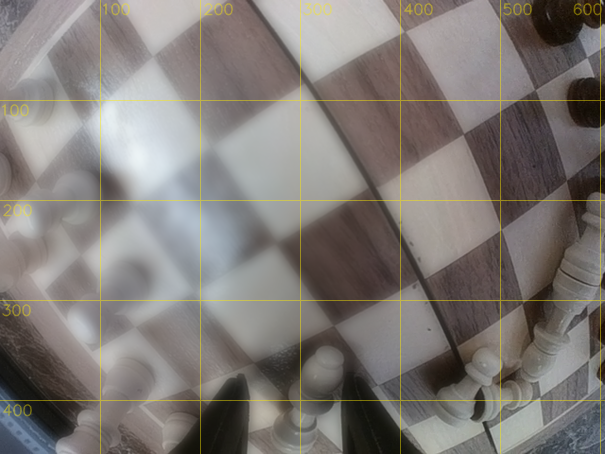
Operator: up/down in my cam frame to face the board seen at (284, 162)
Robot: up
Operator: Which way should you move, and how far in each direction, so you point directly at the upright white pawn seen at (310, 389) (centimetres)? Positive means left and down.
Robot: -0.5, -0.6
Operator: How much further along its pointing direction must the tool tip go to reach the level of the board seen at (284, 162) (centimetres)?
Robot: 1.7
